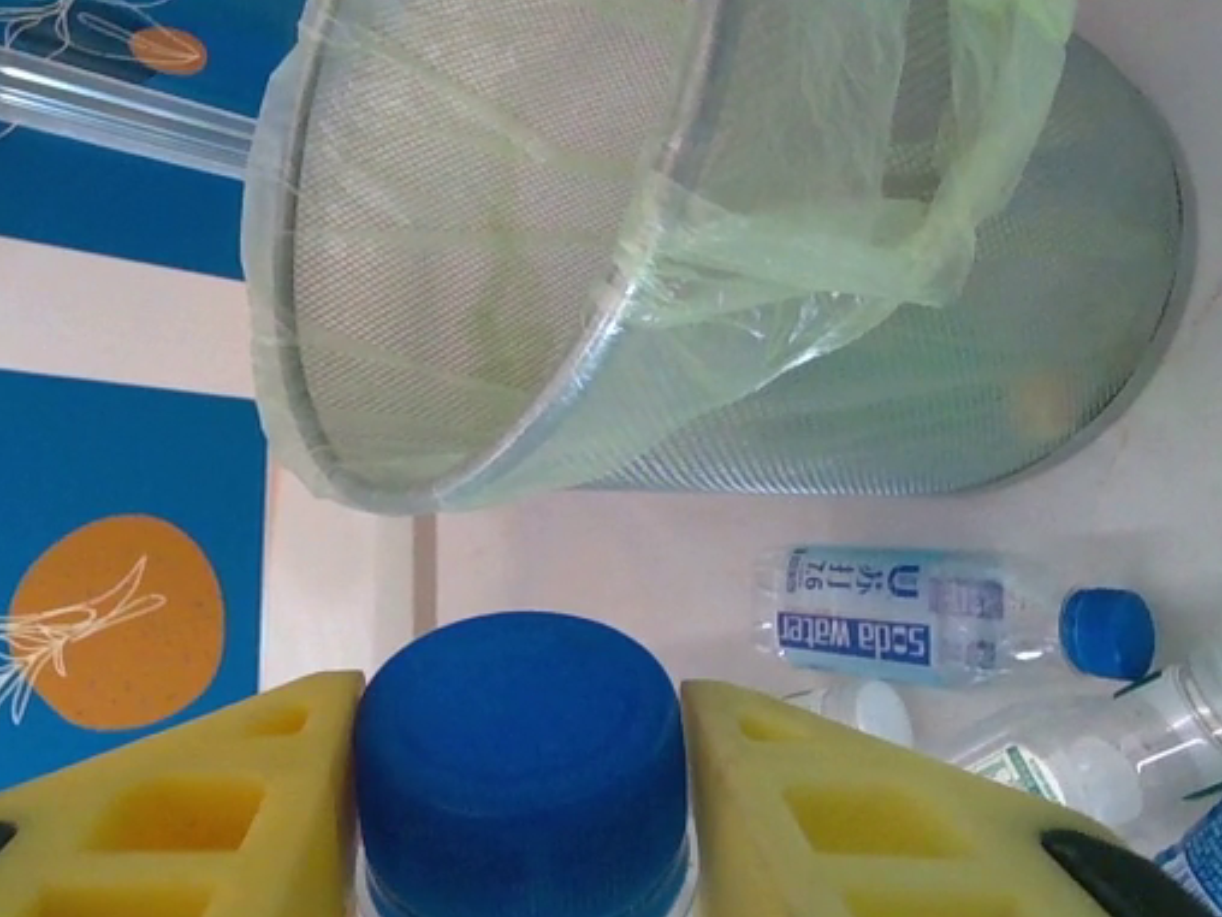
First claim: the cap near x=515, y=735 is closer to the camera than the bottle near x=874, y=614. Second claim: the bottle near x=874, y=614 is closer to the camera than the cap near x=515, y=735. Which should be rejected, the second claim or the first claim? The second claim.
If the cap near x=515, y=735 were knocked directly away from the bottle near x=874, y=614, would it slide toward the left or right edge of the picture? Left.
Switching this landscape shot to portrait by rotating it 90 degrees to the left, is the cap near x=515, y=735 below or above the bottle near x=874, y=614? Below.
